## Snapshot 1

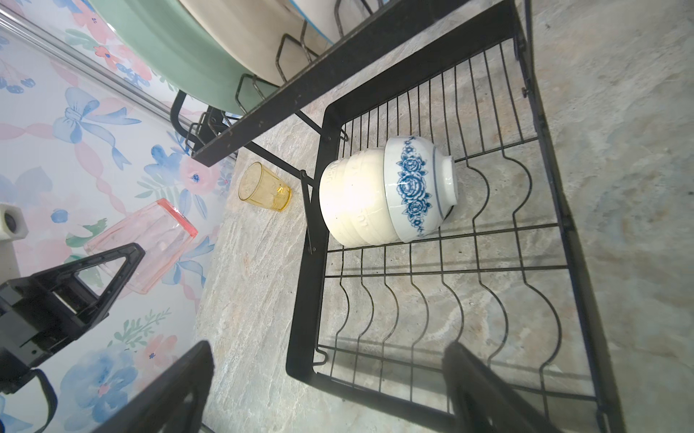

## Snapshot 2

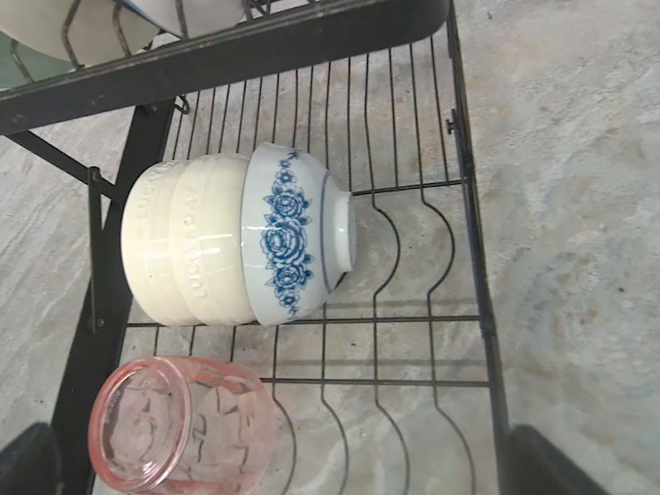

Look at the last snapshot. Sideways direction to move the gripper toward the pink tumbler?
left

